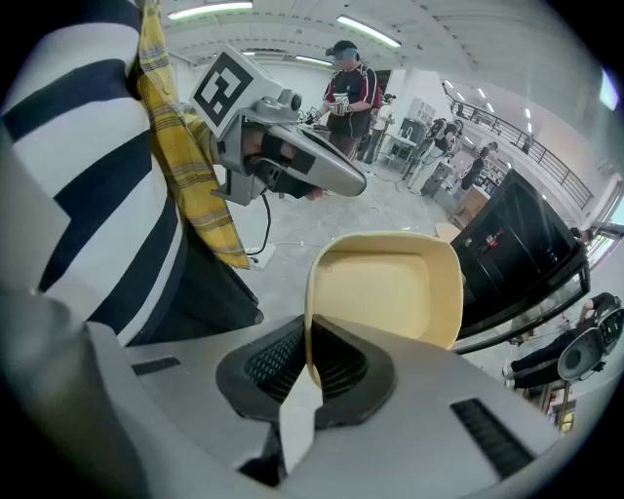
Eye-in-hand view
Q1. Check whether the spot at 321,133 lies at a greater depth than the spot at 440,193. Return JSON.
A1. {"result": false}

Q2. Can you tell how far the spot at 339,300 is from the camera in cm? Return JSON.
A2. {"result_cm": 13.9}

Q3. What's the depth to the spot at 249,238 in cm? Return JSON.
A3. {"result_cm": 113.3}

Q4. How much farther away does the spot at 437,181 sit than the spot at 238,160 in cm? Return JSON.
A4. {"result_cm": 228.5}

Q5. Along the viewing direction, how far away is the spot at 363,285 in cm? Return JSON.
A5. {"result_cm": 14.3}

Q6. What's the 3D distance the spot at 440,193 to the spot at 437,181 in cm? Return JSON.
A6. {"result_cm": 28.7}

